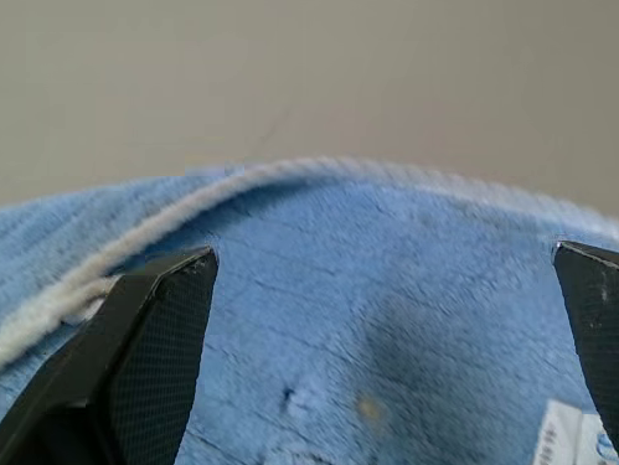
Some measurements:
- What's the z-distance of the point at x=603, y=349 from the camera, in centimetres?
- 8.2 centimetres.
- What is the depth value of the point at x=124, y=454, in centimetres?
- 6.3 centimetres.
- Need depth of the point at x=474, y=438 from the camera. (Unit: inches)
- 4.8 inches.
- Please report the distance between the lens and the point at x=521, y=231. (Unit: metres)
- 0.153 metres.
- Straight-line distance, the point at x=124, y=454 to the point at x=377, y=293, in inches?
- 3.9 inches.
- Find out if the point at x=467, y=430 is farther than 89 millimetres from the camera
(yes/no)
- Yes.
